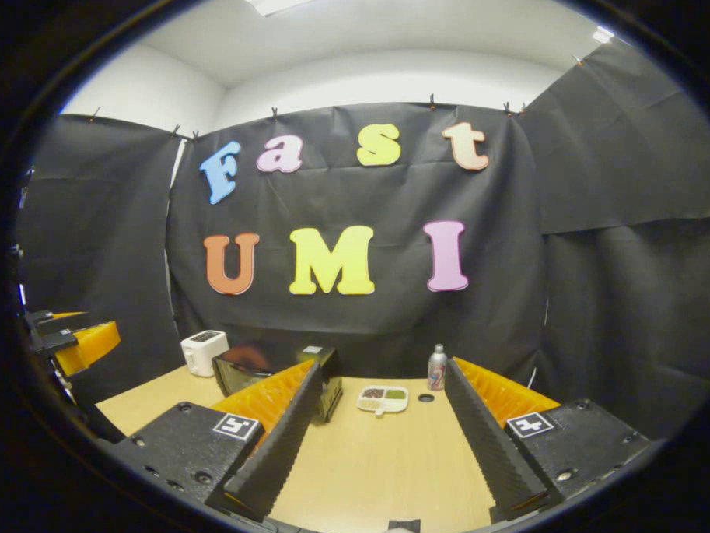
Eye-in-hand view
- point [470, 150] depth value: 962 mm
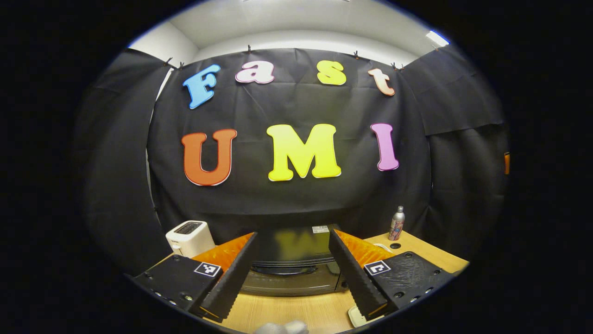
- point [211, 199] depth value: 571 mm
